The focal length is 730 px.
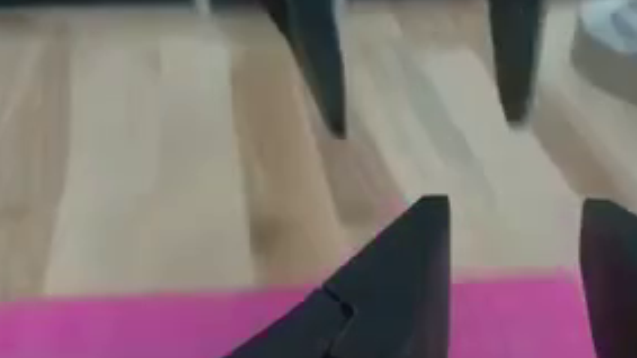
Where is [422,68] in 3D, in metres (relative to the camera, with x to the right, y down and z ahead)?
(0.074, -0.079, 0.514)

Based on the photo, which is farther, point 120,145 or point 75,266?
point 120,145

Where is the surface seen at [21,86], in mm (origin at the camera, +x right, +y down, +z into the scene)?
(-181, -59, 489)

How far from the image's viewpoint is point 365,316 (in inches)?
2.76

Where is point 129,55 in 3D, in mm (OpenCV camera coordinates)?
(-127, -86, 524)

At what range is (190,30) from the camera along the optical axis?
0.556 meters

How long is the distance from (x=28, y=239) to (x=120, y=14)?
25.4 centimetres

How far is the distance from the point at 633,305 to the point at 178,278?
0.944 feet

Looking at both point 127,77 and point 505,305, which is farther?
point 127,77

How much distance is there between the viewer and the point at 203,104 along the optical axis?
1.549 feet

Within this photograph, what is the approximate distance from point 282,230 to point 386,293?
0.301 m

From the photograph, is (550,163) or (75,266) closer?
(75,266)

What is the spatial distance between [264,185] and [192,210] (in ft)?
0.131

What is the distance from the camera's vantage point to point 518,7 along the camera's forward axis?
0.618 feet

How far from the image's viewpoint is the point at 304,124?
1.486 feet

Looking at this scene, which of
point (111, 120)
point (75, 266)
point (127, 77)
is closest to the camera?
point (75, 266)

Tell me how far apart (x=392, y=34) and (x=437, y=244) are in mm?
483

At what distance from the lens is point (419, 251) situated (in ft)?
0.280

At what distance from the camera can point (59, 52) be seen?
0.526 m

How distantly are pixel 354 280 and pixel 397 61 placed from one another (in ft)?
1.492

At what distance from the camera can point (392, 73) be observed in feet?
1.665

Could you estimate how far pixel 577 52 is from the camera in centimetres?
50.3

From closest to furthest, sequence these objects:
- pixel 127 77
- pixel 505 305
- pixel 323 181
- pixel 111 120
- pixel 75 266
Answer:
pixel 505 305, pixel 75 266, pixel 323 181, pixel 111 120, pixel 127 77
